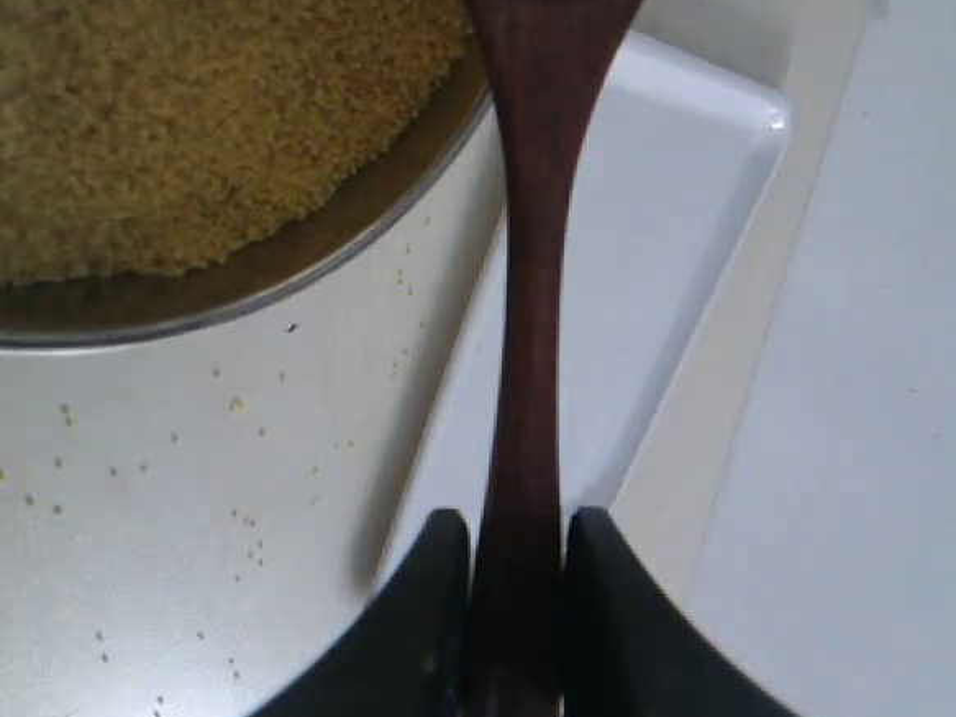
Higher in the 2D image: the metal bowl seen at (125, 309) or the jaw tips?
the metal bowl seen at (125, 309)
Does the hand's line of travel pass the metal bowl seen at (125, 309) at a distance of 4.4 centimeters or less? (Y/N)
N
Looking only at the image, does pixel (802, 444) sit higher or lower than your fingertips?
higher
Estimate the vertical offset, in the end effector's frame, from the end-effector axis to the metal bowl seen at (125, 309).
up by 3.5 centimeters
